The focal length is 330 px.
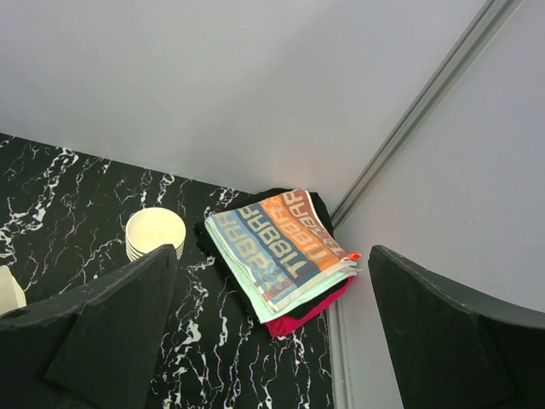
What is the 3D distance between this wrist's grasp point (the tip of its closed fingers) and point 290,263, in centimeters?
51.5

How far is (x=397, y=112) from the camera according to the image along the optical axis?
0.641 metres

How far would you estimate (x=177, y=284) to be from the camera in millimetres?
618

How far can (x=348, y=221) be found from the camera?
80.0cm

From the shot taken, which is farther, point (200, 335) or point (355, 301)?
point (355, 301)

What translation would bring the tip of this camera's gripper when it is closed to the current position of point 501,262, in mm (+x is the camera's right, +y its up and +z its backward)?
(280, -47, -256)

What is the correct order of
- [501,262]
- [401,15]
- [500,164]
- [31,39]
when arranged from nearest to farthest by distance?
1. [501,262]
2. [500,164]
3. [401,15]
4. [31,39]

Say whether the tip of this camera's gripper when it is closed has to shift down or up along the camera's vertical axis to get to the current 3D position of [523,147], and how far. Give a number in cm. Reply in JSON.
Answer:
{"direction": "up", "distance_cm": 9.5}

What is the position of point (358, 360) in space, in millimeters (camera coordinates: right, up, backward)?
(153, -280, -612)

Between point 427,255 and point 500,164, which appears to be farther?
point 427,255

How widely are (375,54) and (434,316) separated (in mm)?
566

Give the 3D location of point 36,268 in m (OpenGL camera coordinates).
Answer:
(-0.402, -0.102, -0.553)

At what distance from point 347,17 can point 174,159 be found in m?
0.450

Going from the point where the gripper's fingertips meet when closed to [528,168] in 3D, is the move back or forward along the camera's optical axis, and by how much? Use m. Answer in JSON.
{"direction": "forward", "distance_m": 0.252}

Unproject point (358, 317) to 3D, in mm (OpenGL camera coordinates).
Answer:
(162, -215, -654)

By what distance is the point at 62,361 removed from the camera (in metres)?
0.069

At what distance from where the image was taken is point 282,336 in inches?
24.42

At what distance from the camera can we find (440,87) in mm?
572

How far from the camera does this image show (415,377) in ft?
0.333

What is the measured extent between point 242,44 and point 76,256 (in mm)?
468

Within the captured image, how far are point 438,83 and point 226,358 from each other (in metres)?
0.595

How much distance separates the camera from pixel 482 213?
1.470 ft

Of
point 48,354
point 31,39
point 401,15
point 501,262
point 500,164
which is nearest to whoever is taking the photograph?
point 48,354

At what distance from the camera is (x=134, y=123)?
0.675 metres

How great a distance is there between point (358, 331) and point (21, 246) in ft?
2.051

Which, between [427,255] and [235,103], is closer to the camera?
[427,255]

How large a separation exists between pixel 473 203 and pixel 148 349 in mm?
479
